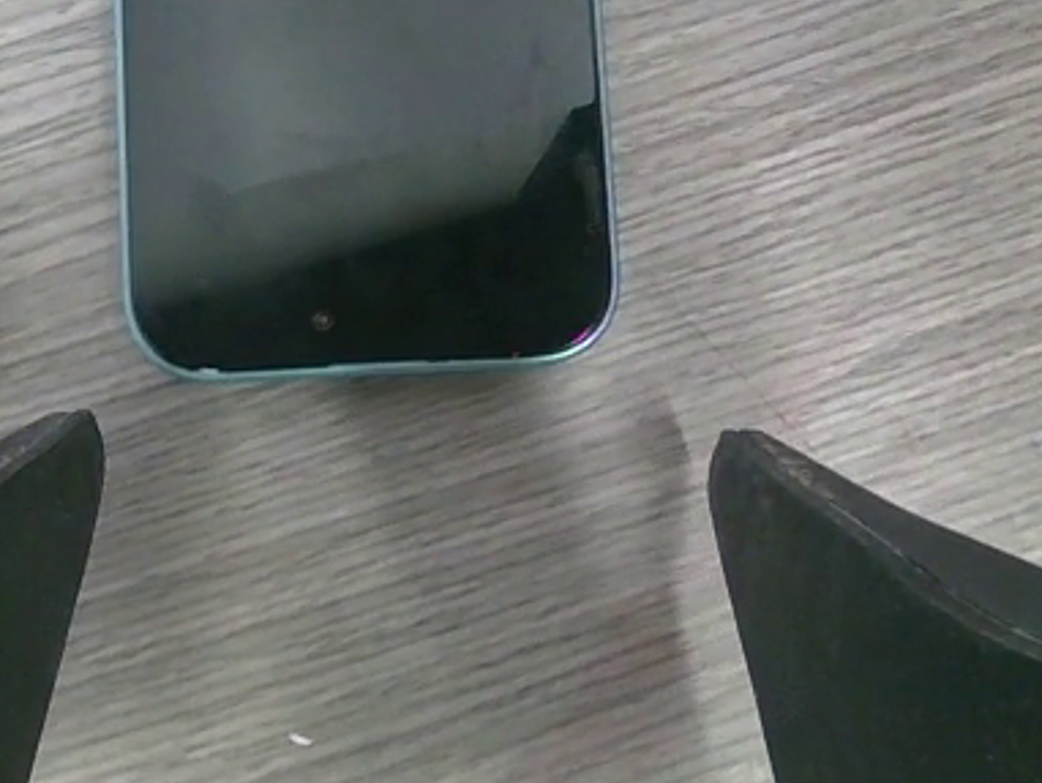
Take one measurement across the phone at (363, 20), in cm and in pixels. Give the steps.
Real span: about 7.1 cm
Edge pixels: (117, 28), (597, 13)
Span in pixels = sqrt((597 - 117)^2 + (28 - 13)^2) = 480 px
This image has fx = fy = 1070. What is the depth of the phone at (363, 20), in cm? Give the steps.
Depth = focal length * real span / span in pixels = 1070 * 7.1 / 480 = 15.8 cm
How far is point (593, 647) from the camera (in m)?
0.161
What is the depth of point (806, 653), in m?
0.114
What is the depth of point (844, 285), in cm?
16.5
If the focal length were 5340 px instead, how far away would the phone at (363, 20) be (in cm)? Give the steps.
Depth = focal length * real span / span in pixels = 5340 * 7.1 / 480 = 79.0 cm
